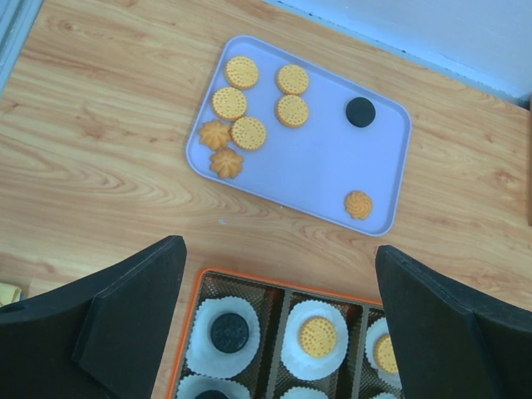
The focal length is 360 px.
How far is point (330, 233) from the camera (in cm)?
50.2
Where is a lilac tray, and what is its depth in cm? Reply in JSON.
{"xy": [327, 158], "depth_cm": 52.1}
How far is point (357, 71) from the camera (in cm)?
57.0
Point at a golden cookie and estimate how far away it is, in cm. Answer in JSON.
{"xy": [229, 100], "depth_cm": 48.4}
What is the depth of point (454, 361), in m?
0.081
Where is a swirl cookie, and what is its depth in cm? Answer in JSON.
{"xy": [358, 201], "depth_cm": 51.1}
